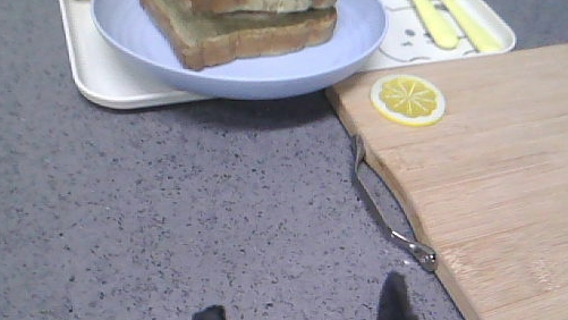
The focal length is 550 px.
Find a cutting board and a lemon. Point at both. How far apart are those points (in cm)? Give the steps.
Cutting board: at (540, 188), depth ≈ 37.7 cm
Lemon: at (404, 98), depth ≈ 41.7 cm
Gap in the image plane ≈ 11.0 cm
Depth gap = 41.7 - 37.7 = 4.0 cm
Distance = sqrt(gap in the image plane^2 + depth gap^2) = sqrt(11.0^2 + 4.0^2) = 11.7 cm
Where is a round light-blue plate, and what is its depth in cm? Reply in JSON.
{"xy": [341, 52], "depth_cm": 45.1}
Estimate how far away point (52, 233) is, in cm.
32.5
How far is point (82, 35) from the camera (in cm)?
44.5
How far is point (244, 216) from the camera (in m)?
0.351
